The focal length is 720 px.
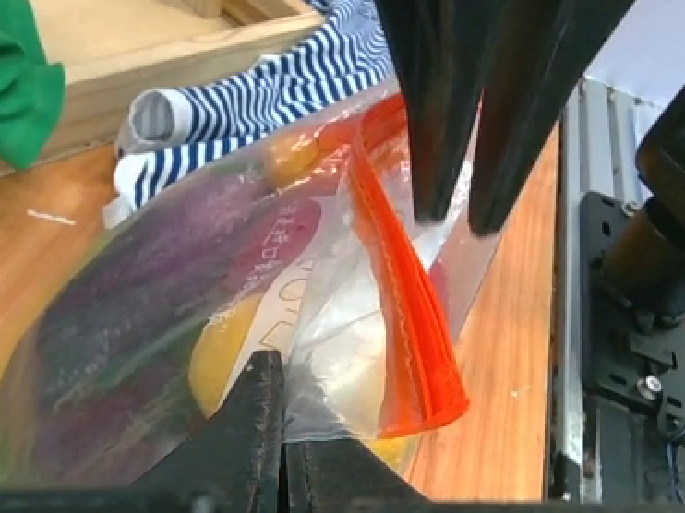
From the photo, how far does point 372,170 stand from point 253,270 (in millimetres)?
37

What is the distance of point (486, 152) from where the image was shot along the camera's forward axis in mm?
161

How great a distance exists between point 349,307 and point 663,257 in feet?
1.173

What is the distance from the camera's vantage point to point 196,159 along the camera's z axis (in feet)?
1.318

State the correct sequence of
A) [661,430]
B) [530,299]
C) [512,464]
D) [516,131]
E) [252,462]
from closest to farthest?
1. [252,462]
2. [516,131]
3. [512,464]
4. [661,430]
5. [530,299]

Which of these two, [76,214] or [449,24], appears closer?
[449,24]

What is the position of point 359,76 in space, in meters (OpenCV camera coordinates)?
(0.011, -0.128, 0.521)

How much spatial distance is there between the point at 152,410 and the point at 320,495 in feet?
0.302

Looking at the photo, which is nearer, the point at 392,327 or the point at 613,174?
the point at 392,327

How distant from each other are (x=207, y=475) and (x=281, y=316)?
0.073m

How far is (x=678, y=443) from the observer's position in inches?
16.30

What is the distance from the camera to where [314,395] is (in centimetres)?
11.8

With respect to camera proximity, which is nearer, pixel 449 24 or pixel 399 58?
pixel 449 24

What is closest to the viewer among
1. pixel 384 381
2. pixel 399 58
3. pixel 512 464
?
pixel 384 381

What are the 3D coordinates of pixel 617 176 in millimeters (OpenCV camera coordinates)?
(228, -66, 621)

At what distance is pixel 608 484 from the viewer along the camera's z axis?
1.267ft

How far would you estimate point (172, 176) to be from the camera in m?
0.391

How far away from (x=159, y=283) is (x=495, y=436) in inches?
9.65

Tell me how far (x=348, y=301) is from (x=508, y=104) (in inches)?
2.08

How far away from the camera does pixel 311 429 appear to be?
102mm

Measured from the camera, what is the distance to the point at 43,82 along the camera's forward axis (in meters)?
0.375

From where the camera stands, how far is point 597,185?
60.0 centimetres

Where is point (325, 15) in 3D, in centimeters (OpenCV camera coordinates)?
(-1.3, -17.9, 54.4)
